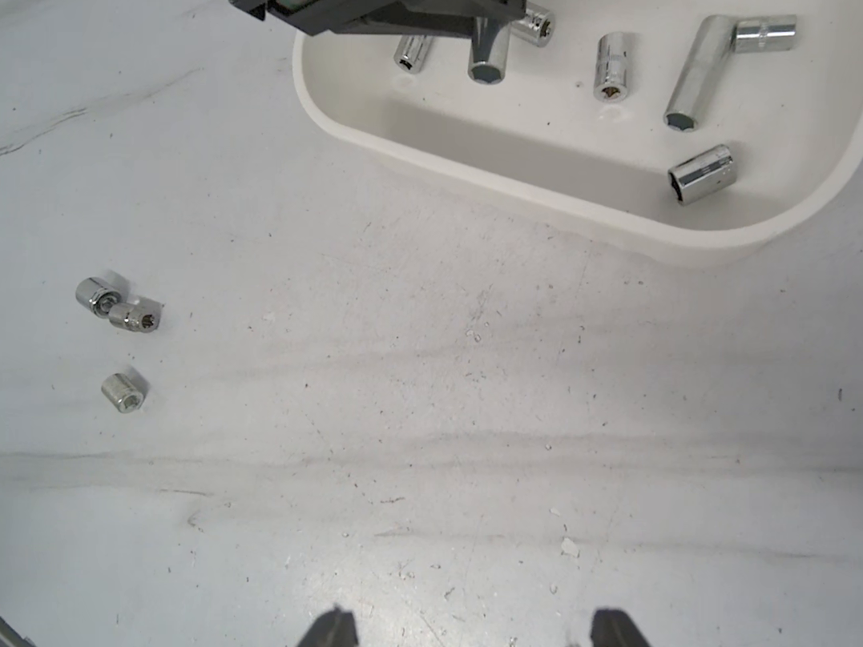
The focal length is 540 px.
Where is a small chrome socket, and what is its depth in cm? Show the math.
Position in the image: (709, 170)
Opposite edges: (673, 189), (734, 160)
Size in the image = sqrt((734 - 673)^2 + (189 - 160)^2) = 68 px
True size ≈ 2.8 cm
Depth = focal length * true size / size in the image = 540 * 2.8 / 68 = 22.2 cm
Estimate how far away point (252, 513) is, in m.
0.30
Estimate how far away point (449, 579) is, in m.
0.26
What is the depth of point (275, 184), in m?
0.34
